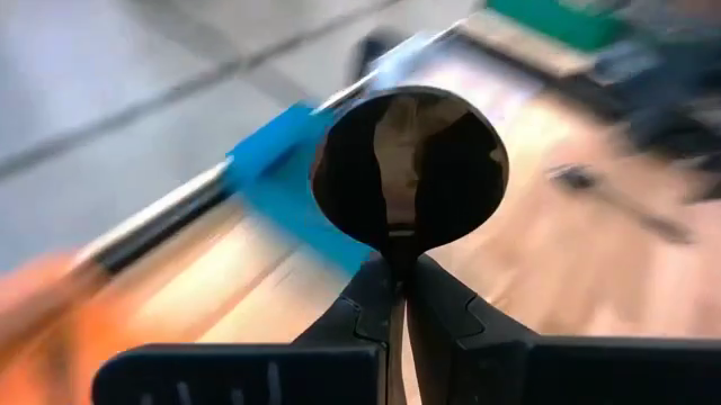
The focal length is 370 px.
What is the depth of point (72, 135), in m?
1.53
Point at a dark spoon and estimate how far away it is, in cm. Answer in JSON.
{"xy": [408, 169], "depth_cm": 8.5}
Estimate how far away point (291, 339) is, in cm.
30.3
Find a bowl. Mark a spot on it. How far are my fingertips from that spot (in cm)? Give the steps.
Where the fingertips would meet: at (396, 269), depth ≈ 11.0 cm
Bowl: at (401, 244), depth ≈ 9.4 cm
Forward = object depth − fingertip depth = 9.4 − 11.0 = -1.6 cm
Right of the fingertips ≈ 0.0 cm
Down from the fingertips ≈ -0.9 cm
Distance = √(forward² + right² + down²) = √((-1.6)² + 0.0² + (-0.9)²) = 1.8 cm
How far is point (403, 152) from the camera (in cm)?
8.4
